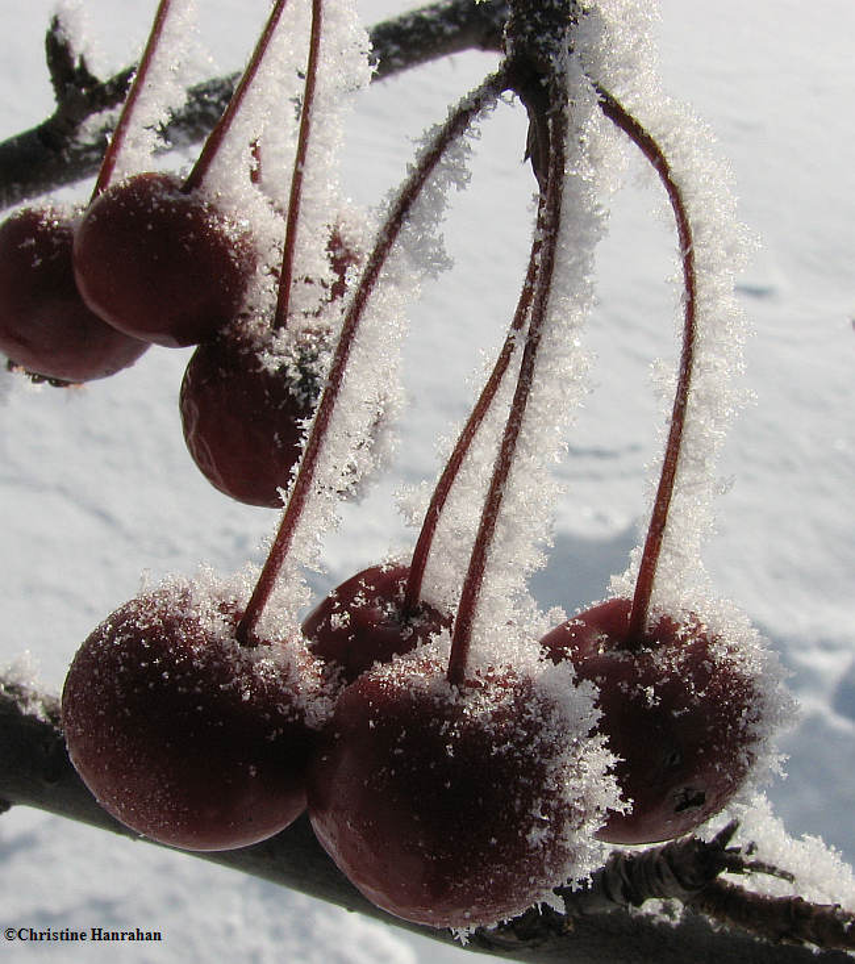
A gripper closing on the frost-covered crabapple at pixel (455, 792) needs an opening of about 16 mm.
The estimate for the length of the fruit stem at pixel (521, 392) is 32 mm.
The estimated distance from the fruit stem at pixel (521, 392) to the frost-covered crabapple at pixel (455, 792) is 21 mm.
